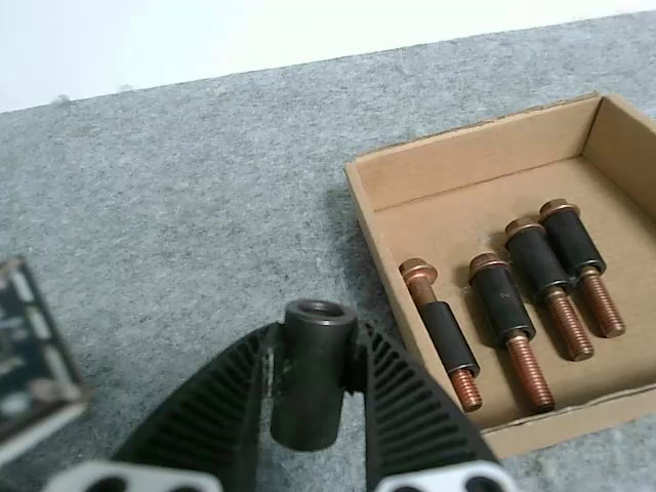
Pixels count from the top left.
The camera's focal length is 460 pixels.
Depth to the black sleeve, please. [mm] 119
how wide is the black sleeve, more than 10 millimeters? Yes or no? Yes
What's the biggest dimension of the black sleeve, in mm? 40
Let me know the depth of the box. [mm] 267
